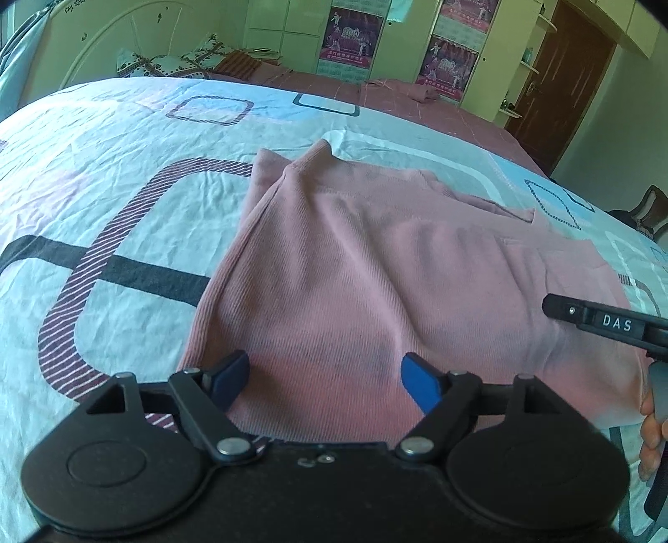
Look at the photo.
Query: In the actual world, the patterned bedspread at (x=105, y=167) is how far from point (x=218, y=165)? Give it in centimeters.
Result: 12.5 centimeters
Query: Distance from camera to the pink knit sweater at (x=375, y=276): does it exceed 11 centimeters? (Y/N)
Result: Y
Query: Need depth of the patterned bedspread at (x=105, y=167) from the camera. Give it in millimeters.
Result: 243 millimeters
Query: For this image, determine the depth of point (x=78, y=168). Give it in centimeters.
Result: 23.3 centimeters
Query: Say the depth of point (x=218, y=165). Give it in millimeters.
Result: 281 millimeters
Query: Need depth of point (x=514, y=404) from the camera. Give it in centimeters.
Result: 7.3 centimeters
